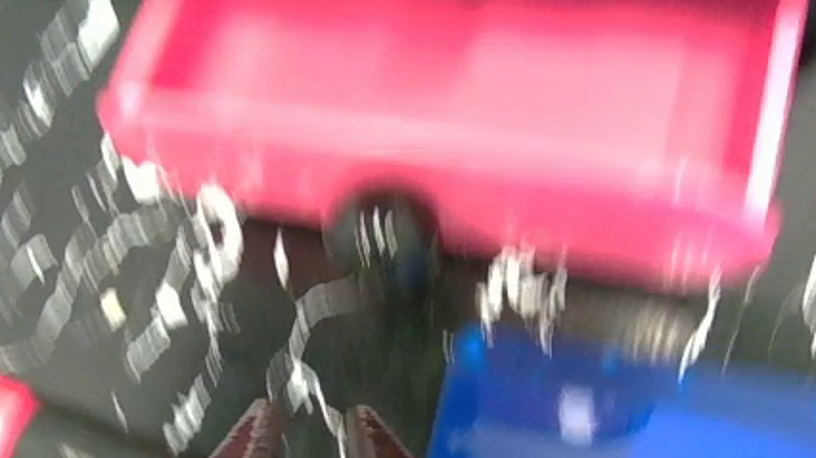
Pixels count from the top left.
lateral correction for the knob at (382, 223): right
the open pink drawer at (462, 108) left-right offset from the fingertips: right by 4.6 centimeters
TCP approach offset of the knob at (382, 223): 6.8 centimeters
fingertip advance needed to reach the open pink drawer at (462, 108): 11.5 centimeters
